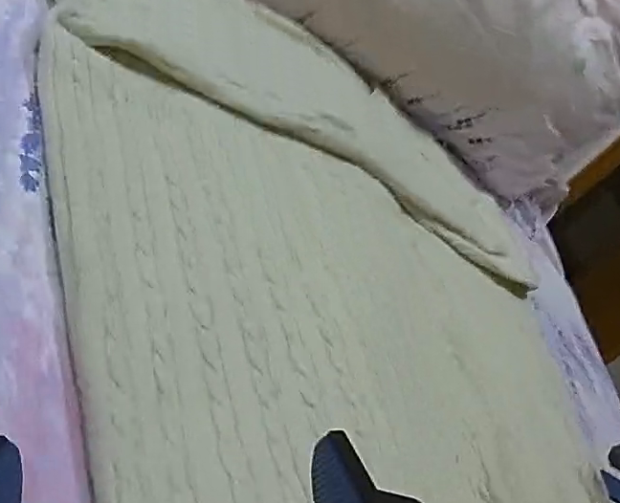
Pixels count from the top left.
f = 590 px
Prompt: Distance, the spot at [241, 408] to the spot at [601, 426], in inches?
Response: approx. 20.1 in

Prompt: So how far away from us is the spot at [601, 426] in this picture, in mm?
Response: approx. 541 mm

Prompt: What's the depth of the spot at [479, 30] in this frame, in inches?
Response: approx. 20.7 in

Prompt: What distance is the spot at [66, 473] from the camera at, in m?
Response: approx. 0.117 m

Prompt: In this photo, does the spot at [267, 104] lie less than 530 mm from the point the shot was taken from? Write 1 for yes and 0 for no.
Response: 1

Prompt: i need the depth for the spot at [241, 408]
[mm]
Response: approx. 172 mm

